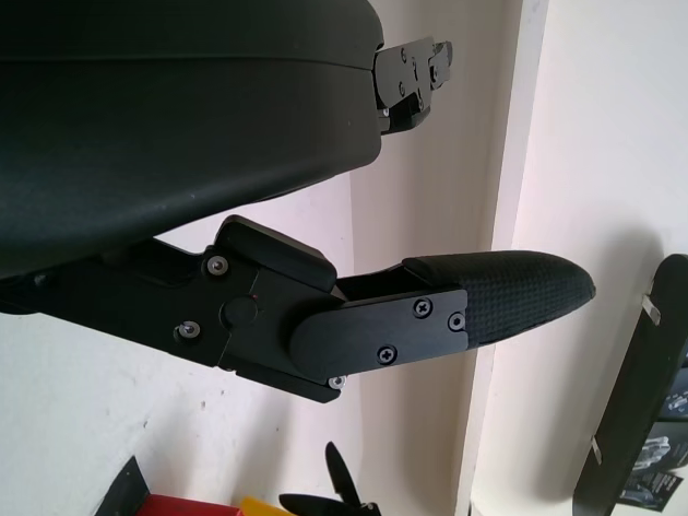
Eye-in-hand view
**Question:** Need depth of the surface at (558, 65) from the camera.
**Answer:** roughly 45.9 centimeters

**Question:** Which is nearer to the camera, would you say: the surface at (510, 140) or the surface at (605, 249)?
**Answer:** the surface at (510, 140)

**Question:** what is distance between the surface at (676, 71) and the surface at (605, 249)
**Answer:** roughly 21.0 centimeters

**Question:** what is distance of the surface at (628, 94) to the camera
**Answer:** roughly 45.9 centimeters

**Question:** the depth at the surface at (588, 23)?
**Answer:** roughly 43.6 centimeters

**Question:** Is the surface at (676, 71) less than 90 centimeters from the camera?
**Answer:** yes

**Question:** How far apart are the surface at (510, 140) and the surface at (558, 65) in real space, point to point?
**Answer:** roughly 9.4 centimeters

